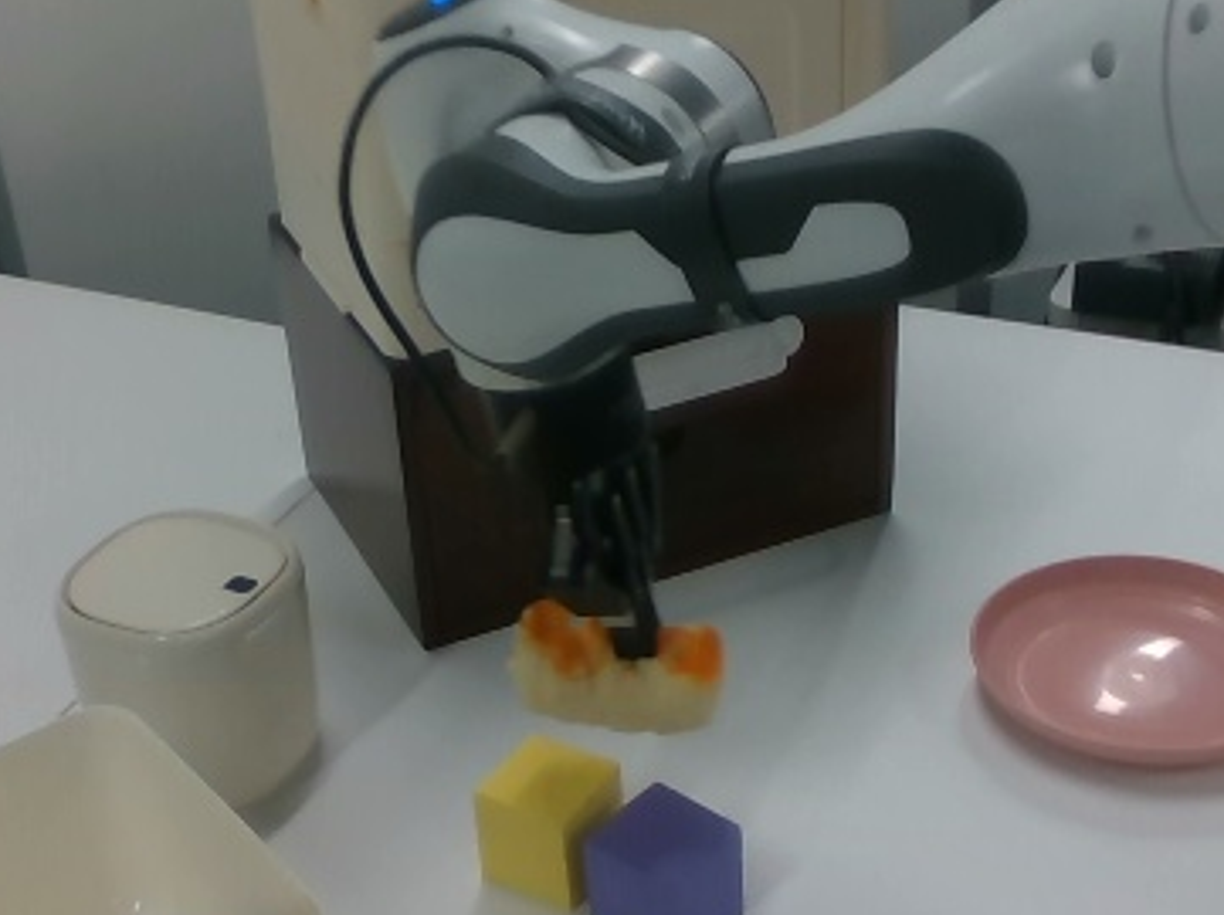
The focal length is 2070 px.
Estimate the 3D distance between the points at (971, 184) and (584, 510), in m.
0.339
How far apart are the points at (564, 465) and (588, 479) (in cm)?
1.9
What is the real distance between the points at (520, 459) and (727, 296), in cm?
24.9
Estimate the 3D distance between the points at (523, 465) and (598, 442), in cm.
4.0
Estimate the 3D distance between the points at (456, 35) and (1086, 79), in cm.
29.2
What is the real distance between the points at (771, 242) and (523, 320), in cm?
11.1
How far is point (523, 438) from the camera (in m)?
0.983
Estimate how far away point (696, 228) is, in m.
0.750
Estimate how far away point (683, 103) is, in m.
0.842
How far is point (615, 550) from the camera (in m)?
1.030
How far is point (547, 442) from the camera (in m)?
0.978
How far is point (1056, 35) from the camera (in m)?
0.693
